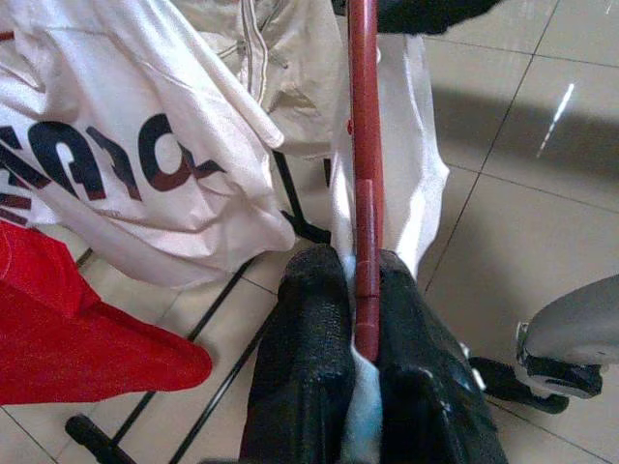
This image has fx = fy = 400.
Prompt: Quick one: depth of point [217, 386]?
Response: 86.0 centimeters

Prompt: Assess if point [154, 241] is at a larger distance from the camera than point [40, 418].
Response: no

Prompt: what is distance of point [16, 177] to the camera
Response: 49.8 centimeters

